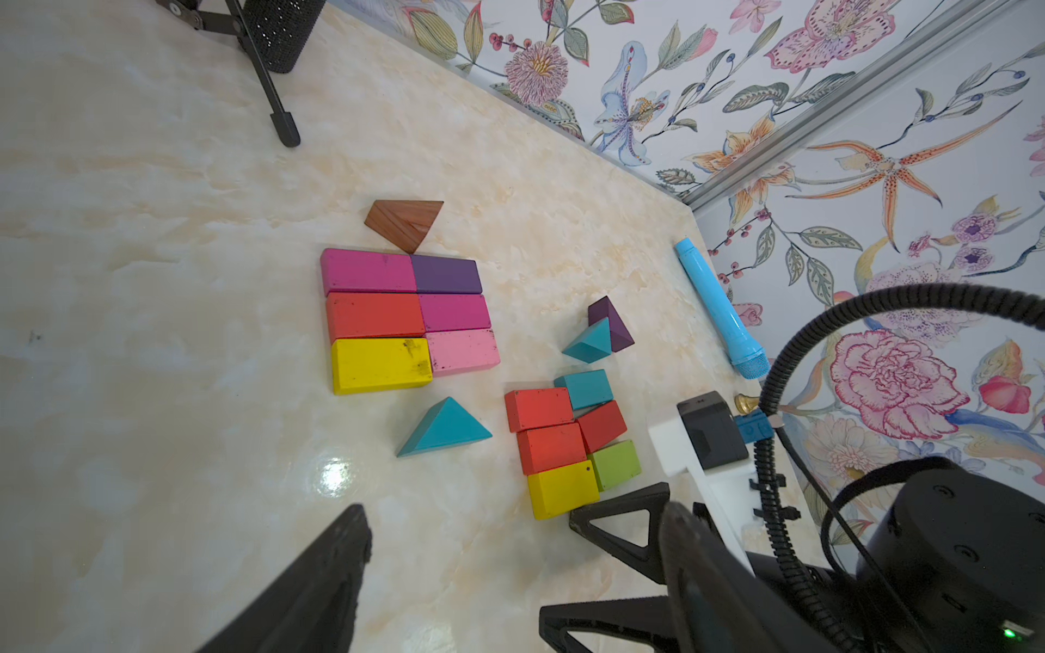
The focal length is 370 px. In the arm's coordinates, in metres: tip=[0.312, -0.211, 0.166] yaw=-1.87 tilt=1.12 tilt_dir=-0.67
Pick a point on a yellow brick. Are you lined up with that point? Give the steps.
Yellow brick: at (375, 363)
Spot straight below the gripper: (350, 538)
Offset right in the picture ≈ -0.008 m (as if seen from straight overhead; perspective puts the point's pixel right of the landing spot)
Offset up in the picture ≈ 0.091 m
Picture right, in the arm's axes = (cos(yaw), sin(yaw)) = (cos(-1.87), sin(-1.87)) = (-0.295, -0.956)
Picture up, in the arm's axes = (-sin(yaw), cos(yaw)) = (0.956, -0.295)
Move = offset right × picture right + offset up × picture up = -0.008 × (-0.295, -0.956) + 0.091 × (0.956, -0.295) = (0.089, -0.019) m
New position = tip + move = (0.312, -0.211) + (0.089, -0.019) = (0.401, -0.230) m
Distance to move = √(0.089² + (-0.019)²) = 0.091 m
Lined up (within 0.02 m)? 0.091 ≥ 0.02, so no
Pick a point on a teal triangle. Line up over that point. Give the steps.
Teal triangle: at (448, 427)
Spot straight below the gripper: (350, 538)
Offset right in the picture ≈ 0.039 m
Offset up in the picture ≈ 0.057 m
Picture right, in the arm's axes = (cos(yaw), sin(yaw)) = (cos(-1.87), sin(-1.87)) = (-0.295, -0.956)
Picture up, in the arm's axes = (-sin(yaw), cos(yaw)) = (0.956, -0.295)
Move = offset right × picture right + offset up × picture up = 0.039 × (-0.295, -0.956) + 0.057 × (0.956, -0.295) = (0.043, -0.054) m
New position = tip + move = (0.312, -0.211) + (0.043, -0.054) = (0.355, -0.265) m
Distance to move = √(0.043² + (-0.054)²) = 0.069 m
Lined up already (within 0.02 m)? 0.069 ≥ 0.02, so no
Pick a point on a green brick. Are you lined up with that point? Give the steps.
Green brick: at (615, 461)
Spot straight below the gripper: (350, 538)
Offset right in the picture ≈ 0.215 m
Offset up in the picture ≈ 0.058 m
Picture right, in the arm's axes = (cos(yaw), sin(yaw)) = (cos(-1.87), sin(-1.87)) = (-0.295, -0.956)
Picture up, in the arm's axes = (-sin(yaw), cos(yaw)) = (0.956, -0.295)
Move = offset right × picture right + offset up × picture up = 0.215 × (-0.295, -0.956) + 0.058 × (0.956, -0.295) = (-0.008, -0.223) m
New position = tip + move = (0.312, -0.211) + (-0.008, -0.223) = (0.304, -0.434) m
Distance to move = √((-0.008)² + (-0.223)²) = 0.223 m
Lined up (within 0.02 m)? 0.223 ≥ 0.02, so no
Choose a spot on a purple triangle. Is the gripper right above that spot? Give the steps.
Purple triangle: at (600, 309)
Spot straight below the gripper: (350, 538)
Offset right in the picture ≈ 0.211 m
Offset up in the picture ≈ 0.204 m
Picture right, in the arm's axes = (cos(yaw), sin(yaw)) = (cos(-1.87), sin(-1.87)) = (-0.295, -0.956)
Picture up, in the arm's axes = (-sin(yaw), cos(yaw)) = (0.956, -0.295)
Move = offset right × picture right + offset up × picture up = 0.211 × (-0.295, -0.956) + 0.204 × (0.956, -0.295) = (0.133, -0.262) m
New position = tip + move = (0.312, -0.211) + (0.133, -0.262) = (0.445, -0.473) m
Distance to move = √(0.133² + (-0.262)²) = 0.294 m
Lined up (within 0.02 m)? 0.294 ≥ 0.02, so no
